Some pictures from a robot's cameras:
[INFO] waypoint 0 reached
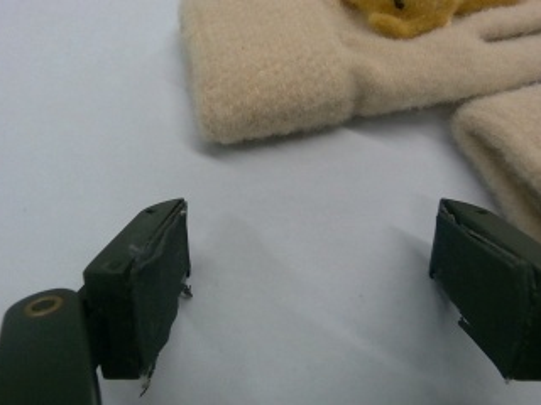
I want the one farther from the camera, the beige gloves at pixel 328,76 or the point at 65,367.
The beige gloves at pixel 328,76.

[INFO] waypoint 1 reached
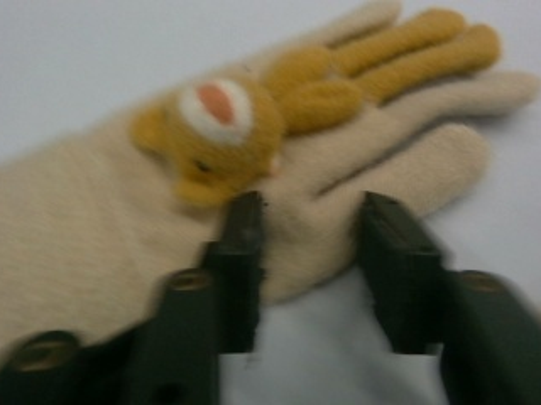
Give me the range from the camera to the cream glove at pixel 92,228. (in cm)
11.3 centimeters.

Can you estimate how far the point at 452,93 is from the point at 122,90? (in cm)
13.5 centimeters.

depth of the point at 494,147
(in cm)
14.1 centimeters.

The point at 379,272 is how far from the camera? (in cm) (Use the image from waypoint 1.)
8.3 centimeters.

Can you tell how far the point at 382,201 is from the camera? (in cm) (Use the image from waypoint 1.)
9.3 centimeters.

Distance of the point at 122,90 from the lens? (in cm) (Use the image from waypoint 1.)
16.3 centimeters.

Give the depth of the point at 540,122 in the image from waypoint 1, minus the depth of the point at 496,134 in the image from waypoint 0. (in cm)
4.0 centimeters.

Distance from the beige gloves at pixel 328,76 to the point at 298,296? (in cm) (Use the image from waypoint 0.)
7.1 centimeters.

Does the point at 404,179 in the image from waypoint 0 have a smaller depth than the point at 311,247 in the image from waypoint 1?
No.

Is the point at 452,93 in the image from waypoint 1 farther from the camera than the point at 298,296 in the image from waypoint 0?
Yes.

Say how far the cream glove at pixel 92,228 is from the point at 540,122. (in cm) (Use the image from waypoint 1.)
17.6 centimeters.

